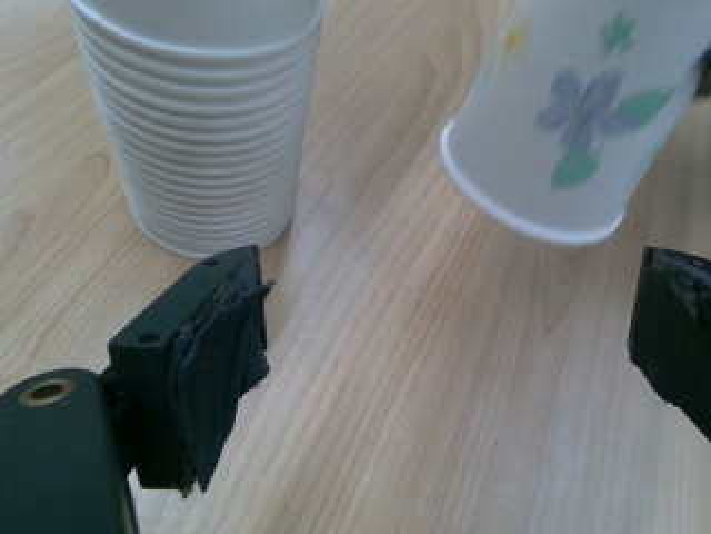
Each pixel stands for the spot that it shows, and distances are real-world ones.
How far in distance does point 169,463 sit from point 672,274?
0.268 feet

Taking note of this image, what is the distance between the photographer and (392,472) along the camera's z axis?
0.179 metres

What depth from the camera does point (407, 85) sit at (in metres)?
0.301

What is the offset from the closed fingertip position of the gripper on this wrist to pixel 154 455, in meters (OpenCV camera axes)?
(-0.048, 0.019, -0.042)

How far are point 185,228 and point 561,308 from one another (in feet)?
0.581

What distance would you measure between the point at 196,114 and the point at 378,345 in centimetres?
11.3

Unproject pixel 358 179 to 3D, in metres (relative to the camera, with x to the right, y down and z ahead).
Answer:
(0.002, -0.046, 0.252)

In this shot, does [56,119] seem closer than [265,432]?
No

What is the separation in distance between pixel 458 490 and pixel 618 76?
150 mm

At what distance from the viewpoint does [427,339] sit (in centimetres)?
21.1

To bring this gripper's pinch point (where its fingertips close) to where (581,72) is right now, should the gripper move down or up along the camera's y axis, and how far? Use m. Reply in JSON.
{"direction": "up", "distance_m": 0.058}

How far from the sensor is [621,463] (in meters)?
0.197

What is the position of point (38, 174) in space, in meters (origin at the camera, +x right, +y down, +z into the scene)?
(-0.135, -0.040, 0.219)

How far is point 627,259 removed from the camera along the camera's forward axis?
261 millimetres

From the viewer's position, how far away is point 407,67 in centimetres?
31.1

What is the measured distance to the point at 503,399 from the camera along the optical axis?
20.3 centimetres

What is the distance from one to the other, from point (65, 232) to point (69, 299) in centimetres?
3.1

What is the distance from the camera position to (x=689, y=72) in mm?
115

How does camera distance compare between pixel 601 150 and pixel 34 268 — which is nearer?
pixel 601 150

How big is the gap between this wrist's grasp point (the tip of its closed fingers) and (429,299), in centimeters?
11.1

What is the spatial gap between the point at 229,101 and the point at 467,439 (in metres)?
0.151

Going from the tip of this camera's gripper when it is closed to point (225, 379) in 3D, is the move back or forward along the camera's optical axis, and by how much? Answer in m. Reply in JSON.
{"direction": "back", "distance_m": 0.030}

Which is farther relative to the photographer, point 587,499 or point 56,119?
point 56,119

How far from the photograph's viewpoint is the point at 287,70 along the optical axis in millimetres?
148

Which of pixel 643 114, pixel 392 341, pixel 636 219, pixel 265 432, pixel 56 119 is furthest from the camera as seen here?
pixel 636 219

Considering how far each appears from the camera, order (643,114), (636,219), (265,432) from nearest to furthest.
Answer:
(643,114) < (265,432) < (636,219)

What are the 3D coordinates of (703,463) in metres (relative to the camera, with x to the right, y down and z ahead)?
(0.158, 0.089, 0.203)
